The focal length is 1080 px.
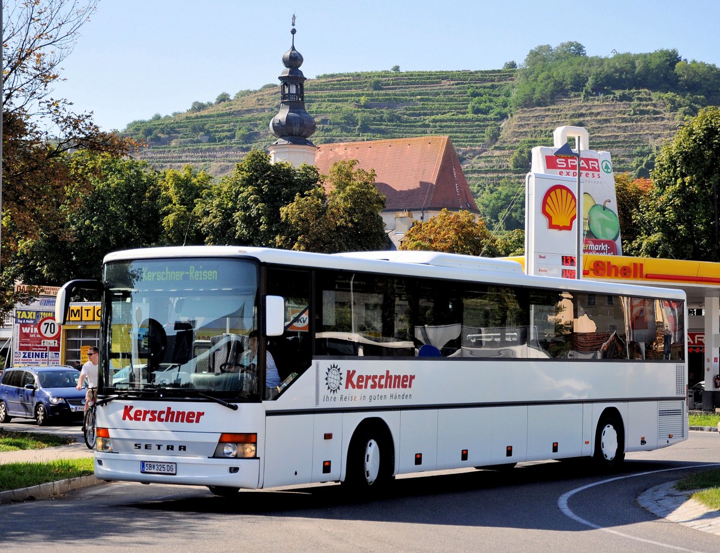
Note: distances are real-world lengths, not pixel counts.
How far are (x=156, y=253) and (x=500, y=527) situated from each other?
4.71 meters

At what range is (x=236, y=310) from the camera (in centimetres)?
1134

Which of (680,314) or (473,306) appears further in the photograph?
(680,314)

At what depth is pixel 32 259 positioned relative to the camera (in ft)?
213

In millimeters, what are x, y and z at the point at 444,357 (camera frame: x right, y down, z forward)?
(1103, 1060, 14109)

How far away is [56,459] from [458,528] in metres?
8.75

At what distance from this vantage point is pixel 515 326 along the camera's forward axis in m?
15.5

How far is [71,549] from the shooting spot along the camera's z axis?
8883 mm

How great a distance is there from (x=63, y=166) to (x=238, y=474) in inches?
569

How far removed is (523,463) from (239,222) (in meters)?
43.6

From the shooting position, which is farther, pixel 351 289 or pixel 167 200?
pixel 167 200

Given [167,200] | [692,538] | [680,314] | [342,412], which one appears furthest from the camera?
[167,200]

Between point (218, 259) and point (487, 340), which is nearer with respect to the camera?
point (218, 259)

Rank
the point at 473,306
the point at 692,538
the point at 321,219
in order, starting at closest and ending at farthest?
the point at 692,538 → the point at 473,306 → the point at 321,219

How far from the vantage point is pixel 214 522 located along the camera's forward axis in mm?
10680

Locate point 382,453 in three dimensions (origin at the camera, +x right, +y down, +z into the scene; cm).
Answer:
(27, 214, 1309)

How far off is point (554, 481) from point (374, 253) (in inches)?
182

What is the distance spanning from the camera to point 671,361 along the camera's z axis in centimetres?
1942

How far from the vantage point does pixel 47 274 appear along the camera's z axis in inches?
2522

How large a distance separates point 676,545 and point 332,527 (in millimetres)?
3232

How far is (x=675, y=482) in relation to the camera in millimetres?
15047

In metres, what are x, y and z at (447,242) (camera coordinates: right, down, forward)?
(5.28, -2.07, 65.25)

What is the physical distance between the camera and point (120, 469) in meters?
11.5
